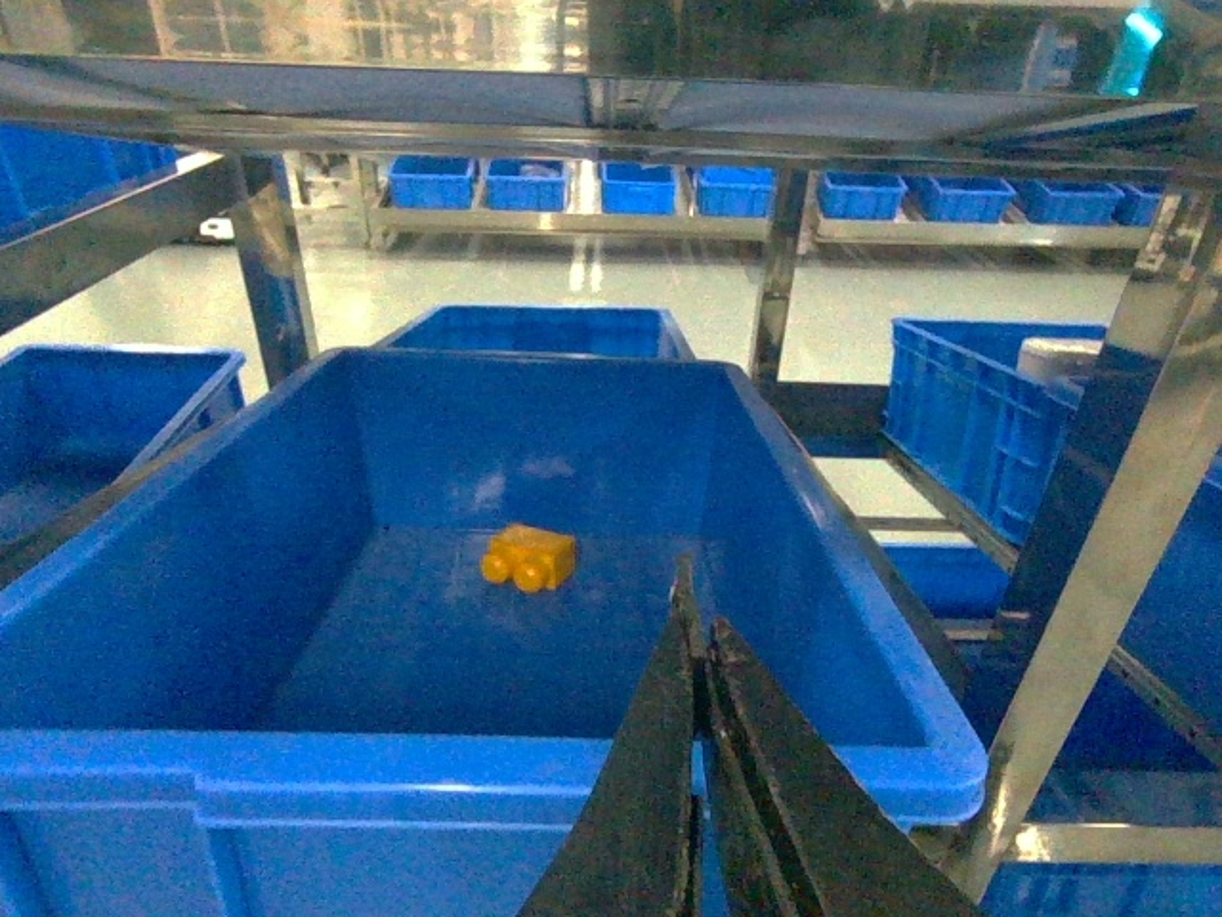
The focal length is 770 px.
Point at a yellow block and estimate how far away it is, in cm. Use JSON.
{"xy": [527, 558], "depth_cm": 62.3}
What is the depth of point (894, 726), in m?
0.271
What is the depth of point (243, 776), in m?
0.214
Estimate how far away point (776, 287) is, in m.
1.024
